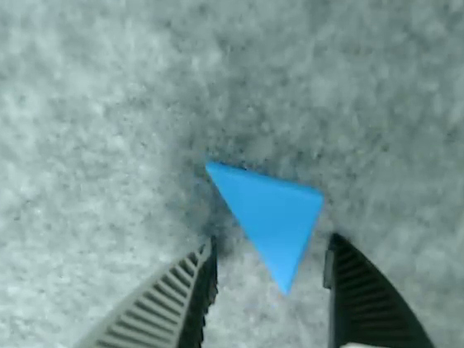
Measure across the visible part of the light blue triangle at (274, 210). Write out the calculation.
Actual size ≈ 2.5 cm
Opposite edges: (244, 229), (311, 188)
Apparent size = √((311 − 244)² + (229 − 188)²) = 79 px
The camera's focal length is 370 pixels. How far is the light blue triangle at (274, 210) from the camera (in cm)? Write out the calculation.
Distance = focal length × actual size ÷ apparent size = 370 × 2.5 ÷ 79 = 11.7 cm
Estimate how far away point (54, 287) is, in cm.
13.7
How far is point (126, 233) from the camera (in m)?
0.13
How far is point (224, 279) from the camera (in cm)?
13.3
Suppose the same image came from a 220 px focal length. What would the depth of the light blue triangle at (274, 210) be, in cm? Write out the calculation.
Distance = focal length × actual size ÷ apparent size = 220 × 2.5 ÷ 79 = 7.0 cm
